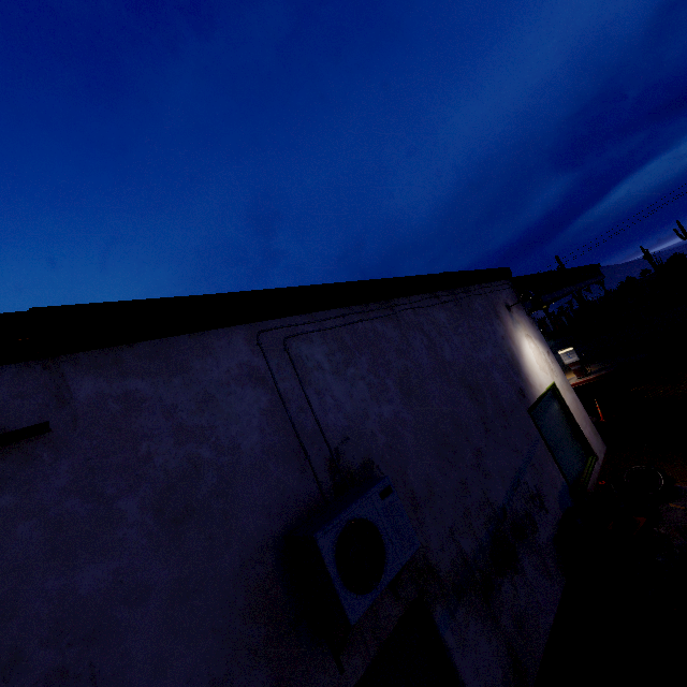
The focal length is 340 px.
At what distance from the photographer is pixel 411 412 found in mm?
3713

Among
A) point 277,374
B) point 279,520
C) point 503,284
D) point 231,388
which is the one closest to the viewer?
point 279,520

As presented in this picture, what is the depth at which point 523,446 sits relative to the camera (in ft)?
16.2

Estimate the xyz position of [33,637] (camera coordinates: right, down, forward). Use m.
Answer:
(-1.36, 1.29, 1.51)

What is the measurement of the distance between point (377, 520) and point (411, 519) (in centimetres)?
91

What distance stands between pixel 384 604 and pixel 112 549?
6.39 feet

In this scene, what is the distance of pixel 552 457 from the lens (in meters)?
5.35

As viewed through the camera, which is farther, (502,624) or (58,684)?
(502,624)

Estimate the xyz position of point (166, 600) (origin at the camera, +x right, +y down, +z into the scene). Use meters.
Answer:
(-0.94, 1.37, 1.84)

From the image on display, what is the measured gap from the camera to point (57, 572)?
5.36 feet

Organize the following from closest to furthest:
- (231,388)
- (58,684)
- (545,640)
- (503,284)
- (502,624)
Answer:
1. (58,684)
2. (231,388)
3. (502,624)
4. (545,640)
5. (503,284)

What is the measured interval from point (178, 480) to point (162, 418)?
40cm

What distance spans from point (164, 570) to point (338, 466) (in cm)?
135

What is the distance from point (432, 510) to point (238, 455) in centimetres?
201

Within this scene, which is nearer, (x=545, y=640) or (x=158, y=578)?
(x=158, y=578)

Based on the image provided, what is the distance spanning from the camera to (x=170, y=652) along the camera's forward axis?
176 cm

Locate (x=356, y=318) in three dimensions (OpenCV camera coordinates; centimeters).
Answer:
(15, -28, 380)

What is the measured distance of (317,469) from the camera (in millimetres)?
2719

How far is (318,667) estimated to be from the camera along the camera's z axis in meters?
2.15

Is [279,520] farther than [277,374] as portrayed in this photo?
No

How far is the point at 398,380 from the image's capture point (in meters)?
3.80

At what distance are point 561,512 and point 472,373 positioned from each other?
2.31 m

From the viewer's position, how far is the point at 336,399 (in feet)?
10.3
